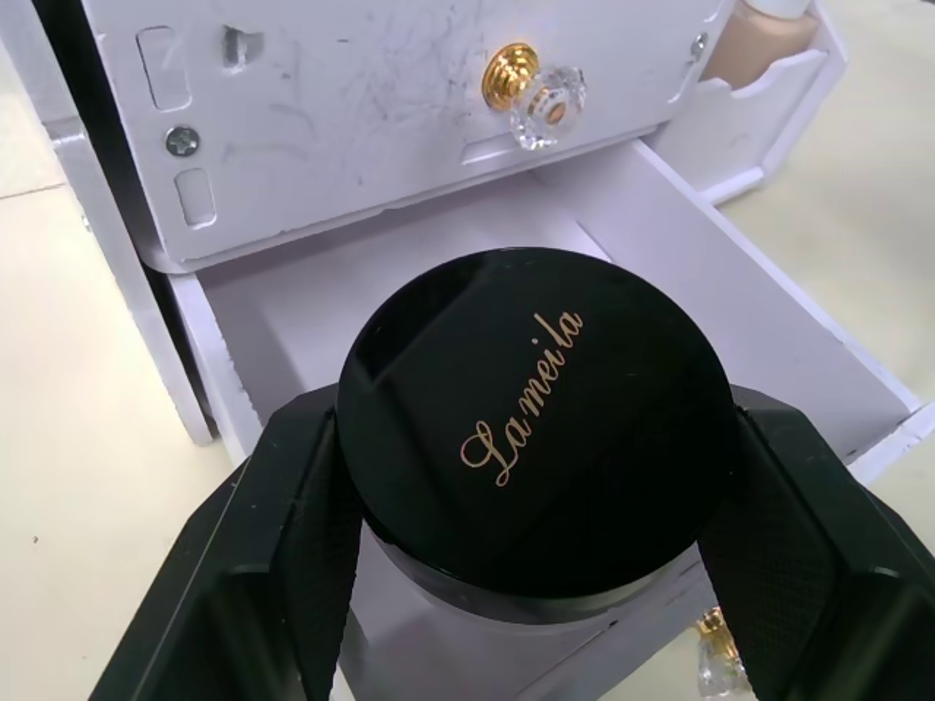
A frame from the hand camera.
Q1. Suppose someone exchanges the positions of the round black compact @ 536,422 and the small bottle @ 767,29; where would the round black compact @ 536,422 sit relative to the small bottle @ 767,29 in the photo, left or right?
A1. right

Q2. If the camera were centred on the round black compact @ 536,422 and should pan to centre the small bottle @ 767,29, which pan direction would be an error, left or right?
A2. left

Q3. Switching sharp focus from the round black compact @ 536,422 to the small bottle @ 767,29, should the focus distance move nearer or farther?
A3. farther

